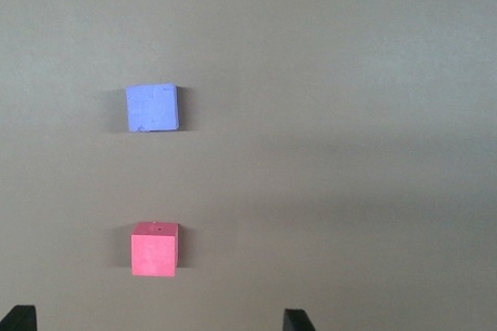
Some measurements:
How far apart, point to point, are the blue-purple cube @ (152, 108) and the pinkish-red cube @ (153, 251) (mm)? roughly 194 millimeters
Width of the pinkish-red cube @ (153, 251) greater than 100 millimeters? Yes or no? no
